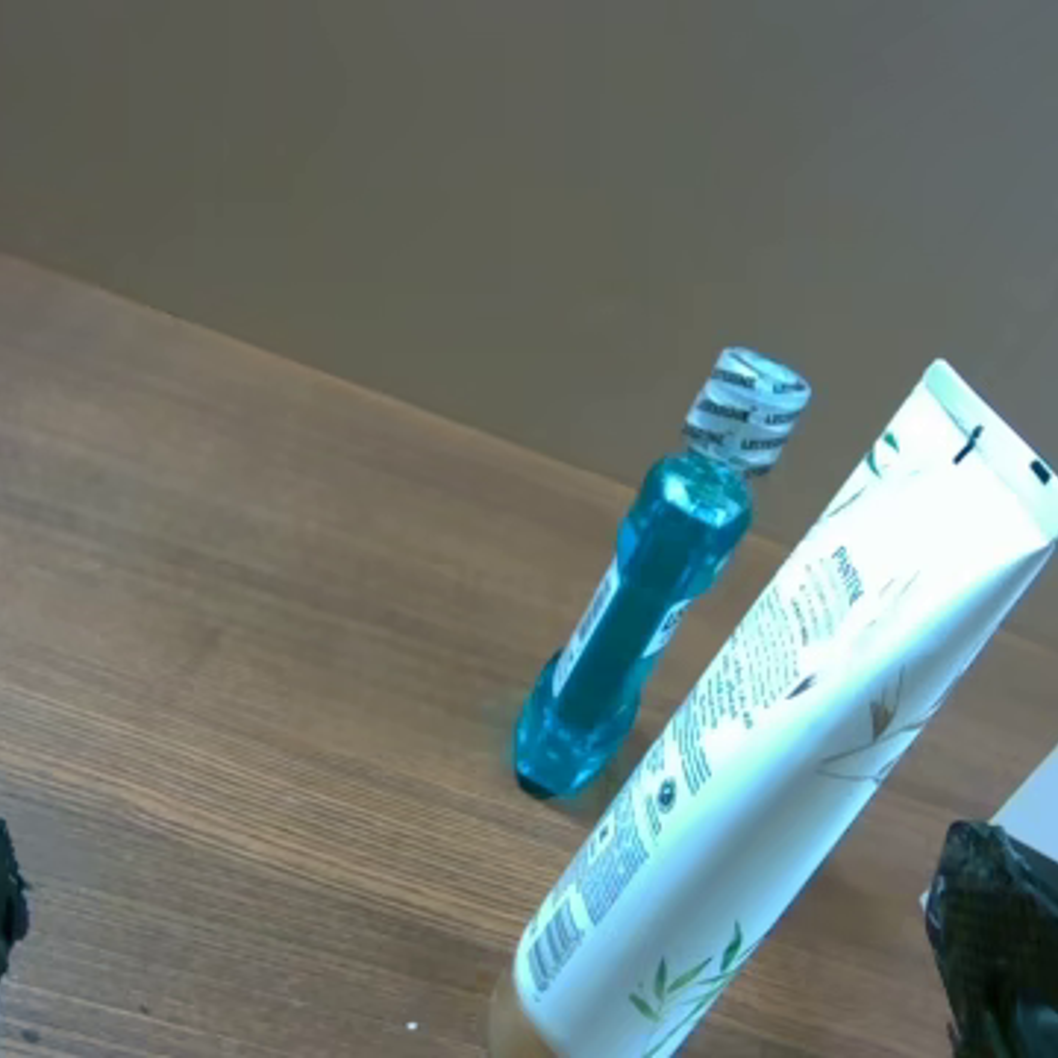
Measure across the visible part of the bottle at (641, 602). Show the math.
True size ≈ 17.9 cm
Edges: (538, 797), (771, 362)
Apparent size = √((771 − 538)² + (797 − 362)²) = 493 px
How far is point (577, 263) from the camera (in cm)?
57.3
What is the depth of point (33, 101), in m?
0.559
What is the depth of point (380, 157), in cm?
55.4
